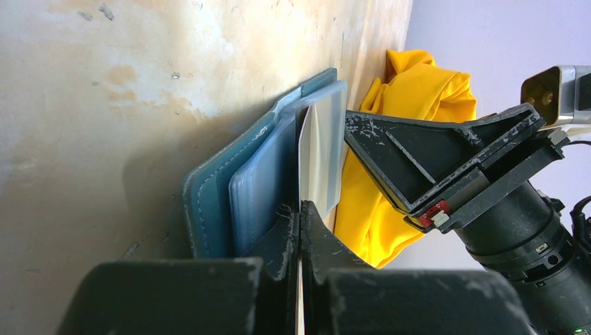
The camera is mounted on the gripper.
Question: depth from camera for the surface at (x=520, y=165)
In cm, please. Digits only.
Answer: 18

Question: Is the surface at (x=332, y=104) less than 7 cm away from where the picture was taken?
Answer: No

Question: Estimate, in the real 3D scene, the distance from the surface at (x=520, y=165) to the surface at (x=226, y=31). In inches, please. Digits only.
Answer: 7

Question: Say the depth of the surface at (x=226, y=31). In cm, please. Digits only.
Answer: 10

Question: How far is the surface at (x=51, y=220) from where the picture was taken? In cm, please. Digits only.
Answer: 6

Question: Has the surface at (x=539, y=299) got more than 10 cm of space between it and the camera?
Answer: Yes

